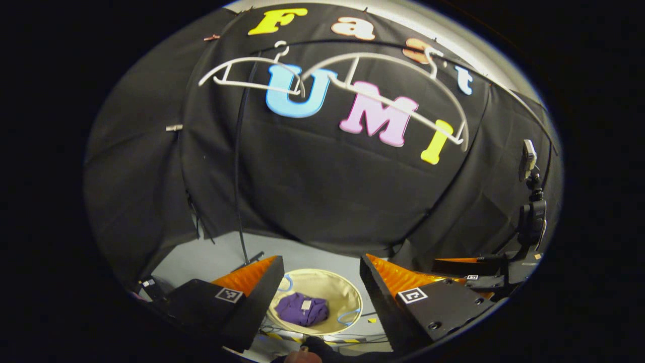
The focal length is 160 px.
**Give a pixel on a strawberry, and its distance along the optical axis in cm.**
Not in this picture

**Is a thin black pole visible? Write 1 for yes and 0 for no.**
1

**please estimate depth for point (x=412, y=94)**
58 cm

**So how far away from us is point (x=336, y=240) in this picture?**
105 cm

**Let me know whether the grey floor at (x=211, y=257) is farther from the camera than 40 cm. Write 1 for yes and 0 for no.**
1

**Point to the black cloth wall, then give the depth in cm.**
(x=322, y=191), 87 cm

